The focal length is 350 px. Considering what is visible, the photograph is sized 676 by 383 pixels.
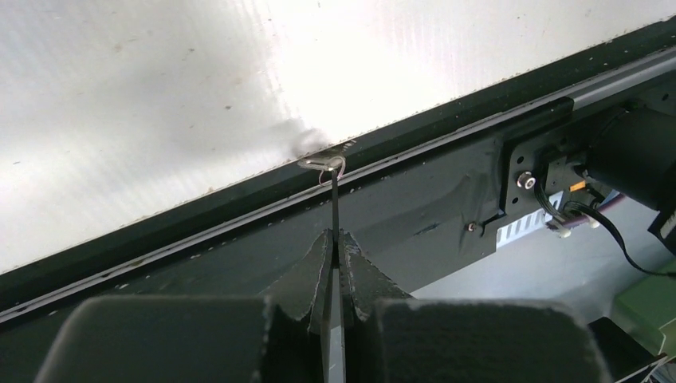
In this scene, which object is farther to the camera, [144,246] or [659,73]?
[659,73]

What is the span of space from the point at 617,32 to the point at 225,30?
0.259 meters

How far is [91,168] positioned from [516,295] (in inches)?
16.19

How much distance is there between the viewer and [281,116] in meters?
0.176

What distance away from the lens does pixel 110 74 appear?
0.139 meters

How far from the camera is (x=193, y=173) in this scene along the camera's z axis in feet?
0.572

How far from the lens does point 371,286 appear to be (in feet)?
0.281

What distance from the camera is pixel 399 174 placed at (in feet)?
0.743

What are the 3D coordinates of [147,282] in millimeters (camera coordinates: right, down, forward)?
(-113, 50, 200)

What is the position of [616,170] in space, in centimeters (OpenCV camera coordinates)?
(20.1, -1.8, 25.0)

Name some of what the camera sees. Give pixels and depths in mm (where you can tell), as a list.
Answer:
- black rail (239, 231): 205 mm
- small wire eye (335, 167)

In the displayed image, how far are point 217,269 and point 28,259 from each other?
0.295 feet

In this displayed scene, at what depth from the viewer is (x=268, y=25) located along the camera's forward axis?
0.151 m

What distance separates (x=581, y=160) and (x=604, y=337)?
1.163 ft

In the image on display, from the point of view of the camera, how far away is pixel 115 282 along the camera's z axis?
0.193 metres

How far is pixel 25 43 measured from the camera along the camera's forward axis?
0.124 meters

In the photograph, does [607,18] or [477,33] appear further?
[607,18]

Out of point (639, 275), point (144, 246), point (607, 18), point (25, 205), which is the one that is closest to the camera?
point (25, 205)
